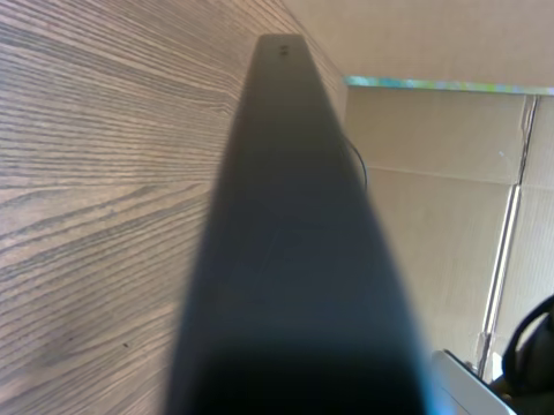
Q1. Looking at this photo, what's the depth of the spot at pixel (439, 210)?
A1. Roughly 0.949m

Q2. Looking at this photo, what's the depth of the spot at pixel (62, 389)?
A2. Roughly 0.273m

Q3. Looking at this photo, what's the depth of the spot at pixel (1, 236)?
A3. Roughly 0.218m

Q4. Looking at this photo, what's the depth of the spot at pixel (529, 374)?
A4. Roughly 0.205m

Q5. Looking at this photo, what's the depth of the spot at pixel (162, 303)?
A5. Roughly 0.368m

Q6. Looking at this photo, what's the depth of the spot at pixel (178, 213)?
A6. Roughly 0.374m

